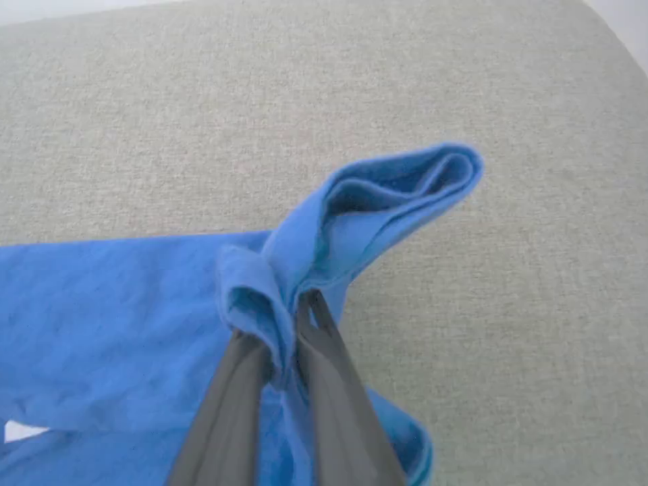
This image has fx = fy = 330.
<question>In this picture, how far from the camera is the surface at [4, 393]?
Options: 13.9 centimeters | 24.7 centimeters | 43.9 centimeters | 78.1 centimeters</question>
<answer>13.9 centimeters</answer>
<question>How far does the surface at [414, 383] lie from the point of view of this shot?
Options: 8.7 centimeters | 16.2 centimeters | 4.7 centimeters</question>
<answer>16.2 centimeters</answer>
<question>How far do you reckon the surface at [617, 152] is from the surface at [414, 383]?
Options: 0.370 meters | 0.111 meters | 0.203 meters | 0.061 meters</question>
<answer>0.203 meters</answer>
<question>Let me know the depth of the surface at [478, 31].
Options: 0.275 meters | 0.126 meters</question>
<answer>0.275 meters</answer>
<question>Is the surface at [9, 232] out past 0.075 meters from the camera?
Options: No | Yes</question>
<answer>Yes</answer>
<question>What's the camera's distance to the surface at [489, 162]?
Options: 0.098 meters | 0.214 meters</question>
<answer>0.214 meters</answer>
